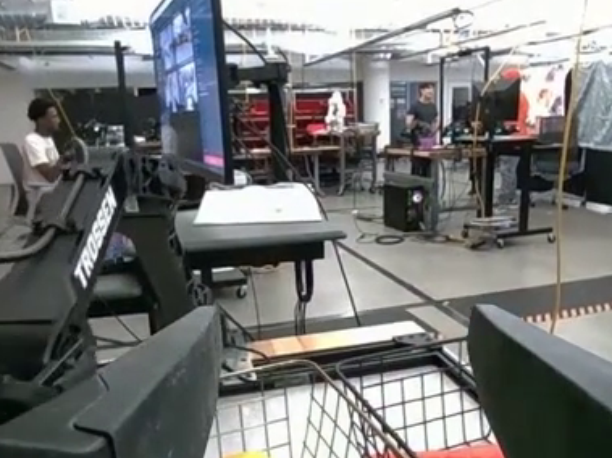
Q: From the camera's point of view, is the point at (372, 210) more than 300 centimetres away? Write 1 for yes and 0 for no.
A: 1
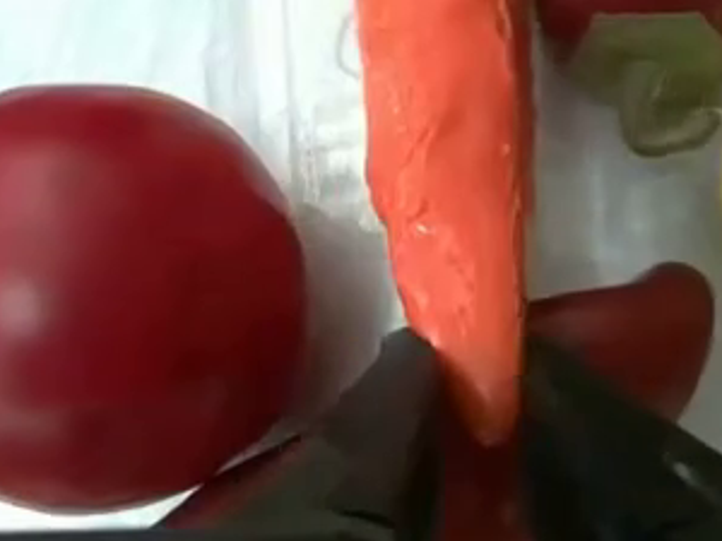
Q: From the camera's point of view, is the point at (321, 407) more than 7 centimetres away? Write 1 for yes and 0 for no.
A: 1
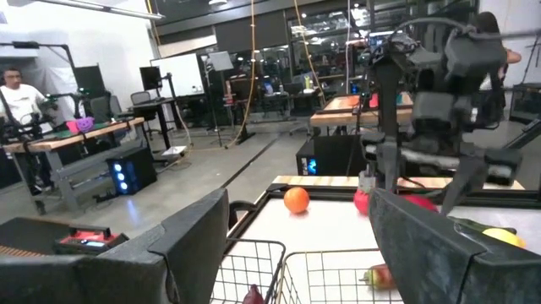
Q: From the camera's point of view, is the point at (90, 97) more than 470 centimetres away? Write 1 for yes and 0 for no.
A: 0
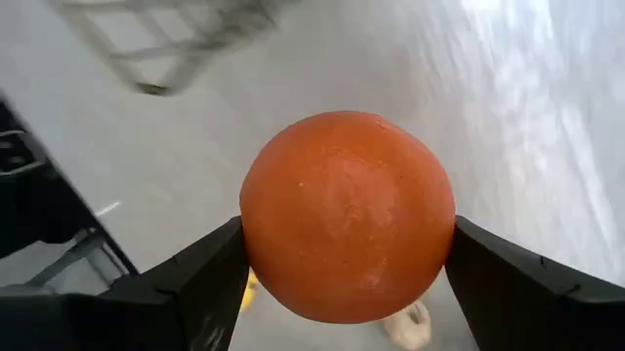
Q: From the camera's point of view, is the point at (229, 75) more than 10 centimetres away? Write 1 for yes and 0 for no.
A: 1
